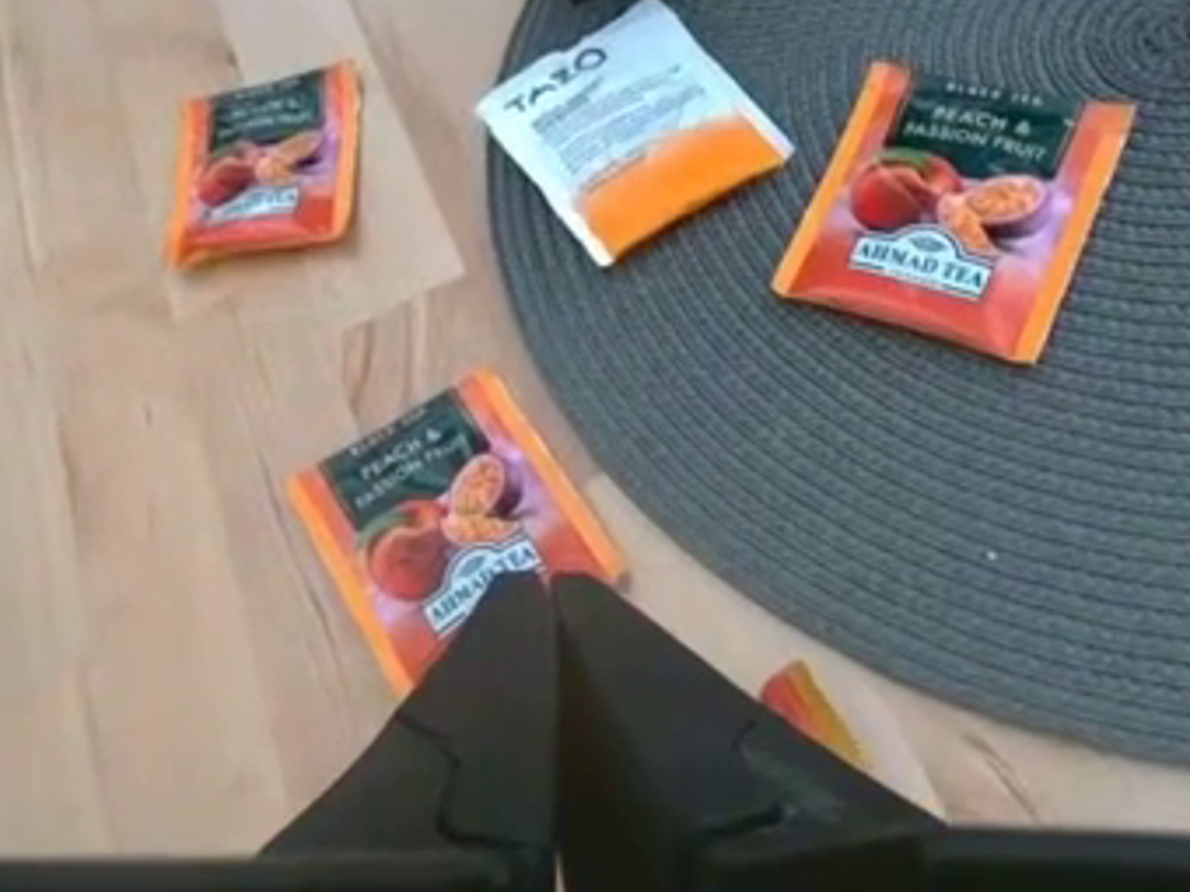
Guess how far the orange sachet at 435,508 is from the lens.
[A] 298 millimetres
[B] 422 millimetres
[A] 298 millimetres
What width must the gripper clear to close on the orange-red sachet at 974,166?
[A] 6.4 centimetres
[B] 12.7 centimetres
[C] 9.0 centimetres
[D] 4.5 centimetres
[A] 6.4 centimetres
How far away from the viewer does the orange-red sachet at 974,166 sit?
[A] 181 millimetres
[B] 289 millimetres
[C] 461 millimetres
[B] 289 millimetres
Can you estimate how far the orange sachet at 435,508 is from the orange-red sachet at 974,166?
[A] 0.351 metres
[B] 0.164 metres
[B] 0.164 metres
